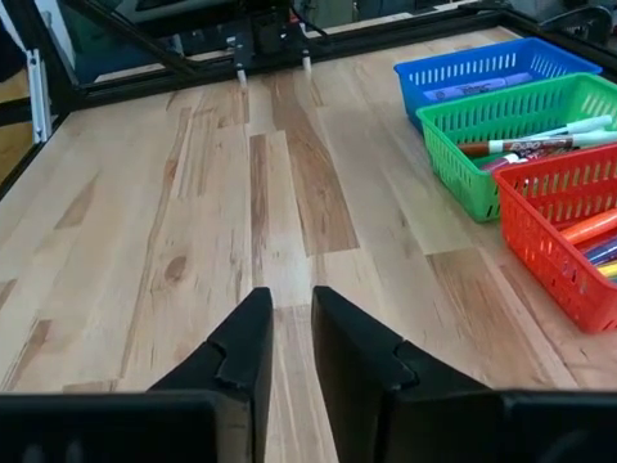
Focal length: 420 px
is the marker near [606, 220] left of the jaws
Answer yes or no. no
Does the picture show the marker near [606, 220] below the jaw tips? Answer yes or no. No.
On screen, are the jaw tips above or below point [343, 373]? In the frame, the jaw tips are above point [343, 373].
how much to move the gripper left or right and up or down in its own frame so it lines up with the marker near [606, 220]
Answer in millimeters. The gripper should go 232 millimeters right and 37 millimeters down.
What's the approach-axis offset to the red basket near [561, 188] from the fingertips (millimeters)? About 191 millimeters along the axis.
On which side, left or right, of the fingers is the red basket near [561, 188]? right
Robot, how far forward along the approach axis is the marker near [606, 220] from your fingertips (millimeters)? That'd be 178 millimeters.
